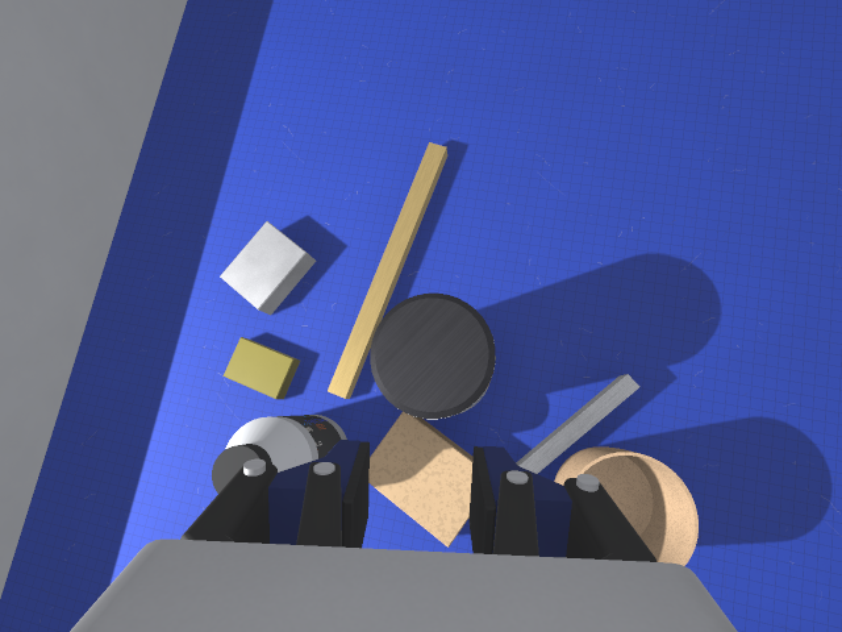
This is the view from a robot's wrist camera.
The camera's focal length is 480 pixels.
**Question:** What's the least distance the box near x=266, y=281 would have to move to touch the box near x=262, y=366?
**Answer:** about 25 millimeters

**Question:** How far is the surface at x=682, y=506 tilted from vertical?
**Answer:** about 1 deg

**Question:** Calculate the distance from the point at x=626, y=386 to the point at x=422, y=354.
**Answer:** about 163 millimeters

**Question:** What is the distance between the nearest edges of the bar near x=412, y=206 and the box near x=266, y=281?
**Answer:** about 58 millimeters

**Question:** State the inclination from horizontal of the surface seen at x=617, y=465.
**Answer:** about 0 deg

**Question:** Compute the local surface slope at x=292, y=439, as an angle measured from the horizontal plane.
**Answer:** about 55 deg

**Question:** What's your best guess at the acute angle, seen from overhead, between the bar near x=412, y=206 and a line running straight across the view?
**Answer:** about 69 deg

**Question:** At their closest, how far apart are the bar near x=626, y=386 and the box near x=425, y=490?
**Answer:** about 6 millimeters

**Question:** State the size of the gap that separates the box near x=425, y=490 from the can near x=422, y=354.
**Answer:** about 5 millimeters

